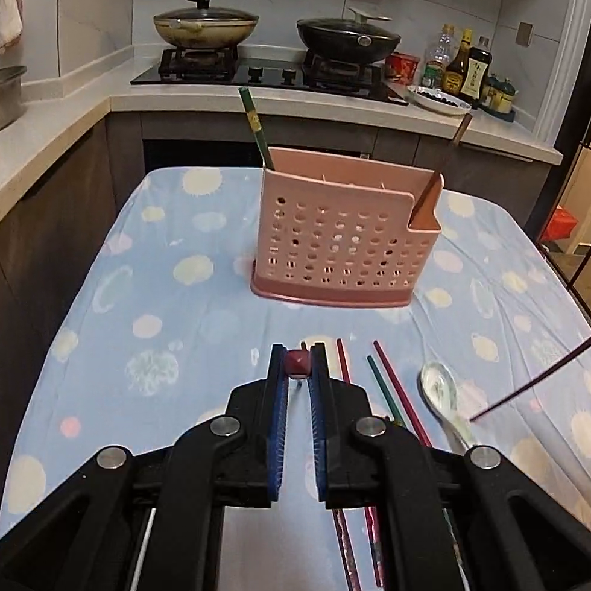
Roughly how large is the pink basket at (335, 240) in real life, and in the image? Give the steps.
Actual size ≈ 17.9 cm
Edge pixels: (259, 221), (435, 242)
Size in pixels = √((435 − 259)² + (242 − 221)²) = 177 px
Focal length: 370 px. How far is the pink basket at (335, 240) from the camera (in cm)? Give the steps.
Distance = focal length × actual size / size in pixels = 370 × 17.9 / 177 = 37.4 cm
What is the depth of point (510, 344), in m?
0.39
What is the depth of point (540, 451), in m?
0.28
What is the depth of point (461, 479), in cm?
6.0
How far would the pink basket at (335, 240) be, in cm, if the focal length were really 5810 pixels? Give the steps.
Distance = focal length × actual size / size in pixels = 5810 × 17.9 / 177 = 587.6 cm
